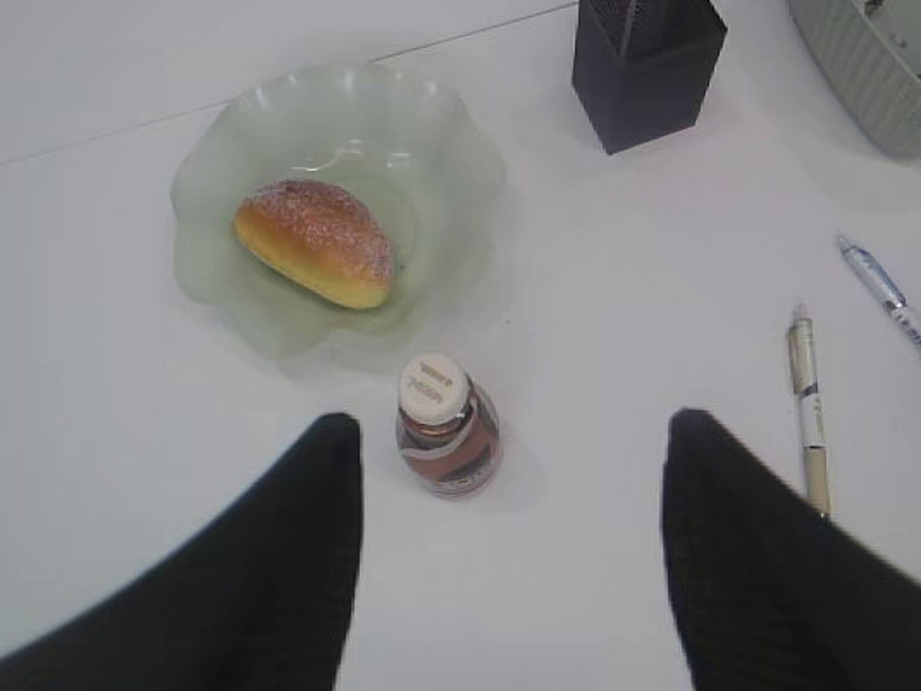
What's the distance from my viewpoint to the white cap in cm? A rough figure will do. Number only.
38
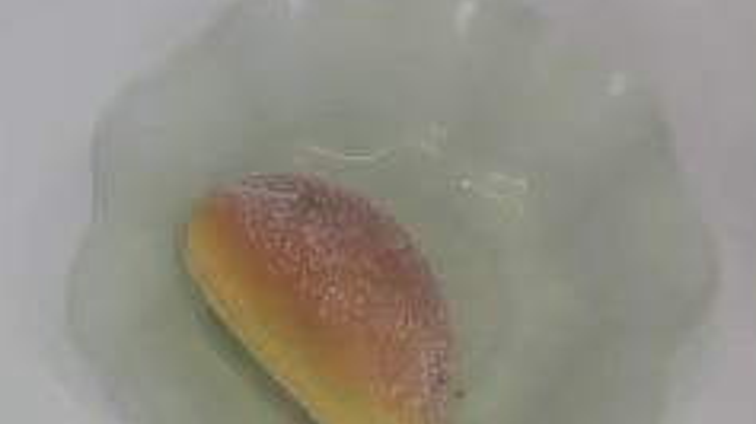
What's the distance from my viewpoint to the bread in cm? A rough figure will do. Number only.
51
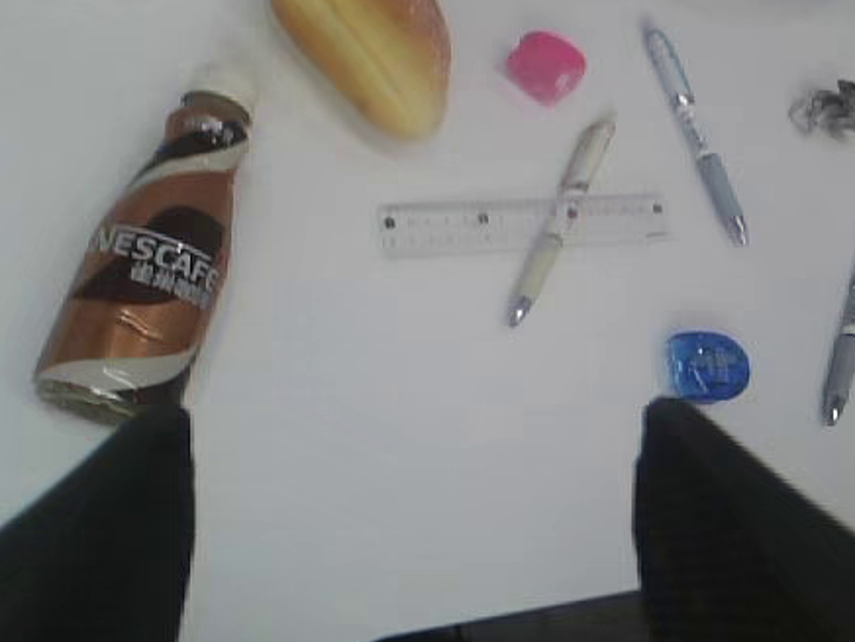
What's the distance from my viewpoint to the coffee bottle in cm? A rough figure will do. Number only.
37
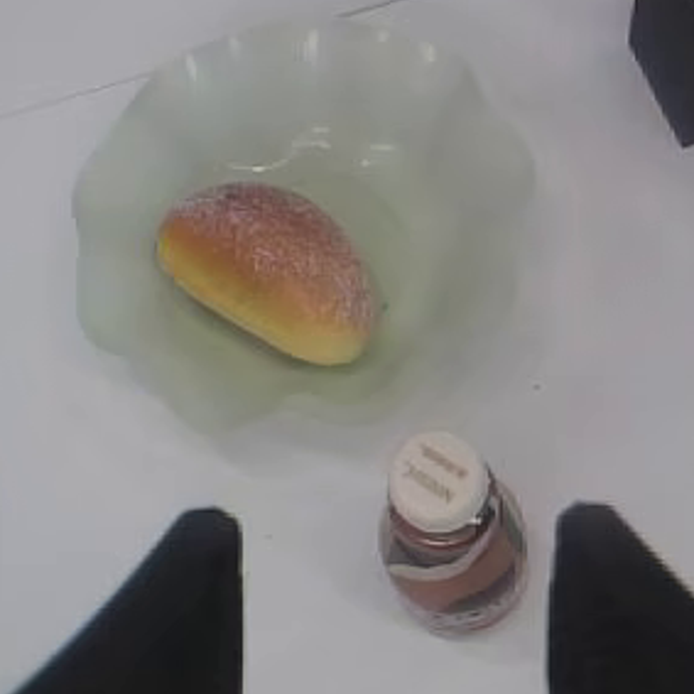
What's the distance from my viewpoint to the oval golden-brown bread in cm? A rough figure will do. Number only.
54
